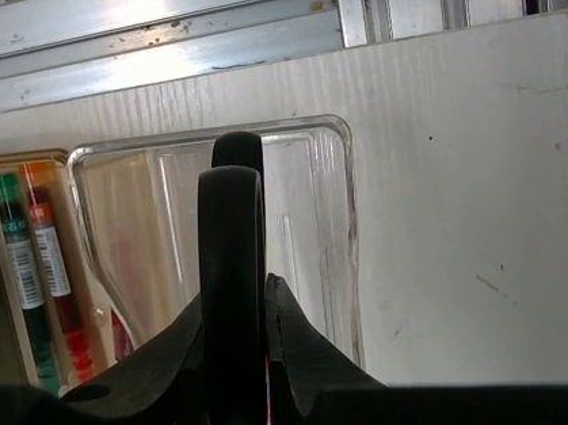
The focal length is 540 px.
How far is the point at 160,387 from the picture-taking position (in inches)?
2.95

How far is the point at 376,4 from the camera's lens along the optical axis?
0.213 metres

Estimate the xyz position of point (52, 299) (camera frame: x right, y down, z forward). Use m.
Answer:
(-0.101, 0.038, 0.230)

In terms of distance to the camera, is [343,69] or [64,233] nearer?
[343,69]

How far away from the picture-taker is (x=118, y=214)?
8.86 inches

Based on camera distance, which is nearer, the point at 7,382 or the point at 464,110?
the point at 464,110

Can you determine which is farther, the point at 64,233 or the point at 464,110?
the point at 64,233

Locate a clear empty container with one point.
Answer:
(305, 230)

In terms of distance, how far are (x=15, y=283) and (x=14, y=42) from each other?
10.6 centimetres

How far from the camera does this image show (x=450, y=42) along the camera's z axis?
0.196 metres

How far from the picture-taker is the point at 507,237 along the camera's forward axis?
20.8 centimetres

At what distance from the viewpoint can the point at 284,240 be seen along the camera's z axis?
21.9cm

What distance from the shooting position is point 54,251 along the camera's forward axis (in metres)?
0.219

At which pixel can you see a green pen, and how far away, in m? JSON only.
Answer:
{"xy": [11, 257], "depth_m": 0.220}

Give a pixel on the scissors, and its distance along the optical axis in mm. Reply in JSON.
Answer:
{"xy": [235, 210], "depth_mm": 87}

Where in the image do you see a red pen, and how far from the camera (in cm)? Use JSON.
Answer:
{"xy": [48, 255], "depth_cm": 21.9}

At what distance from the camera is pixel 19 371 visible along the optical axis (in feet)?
0.787

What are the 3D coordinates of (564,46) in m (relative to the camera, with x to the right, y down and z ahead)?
(0.099, -0.059, 0.191)

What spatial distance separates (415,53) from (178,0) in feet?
0.327

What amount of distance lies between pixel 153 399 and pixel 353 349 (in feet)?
0.552

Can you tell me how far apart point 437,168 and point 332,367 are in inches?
5.43
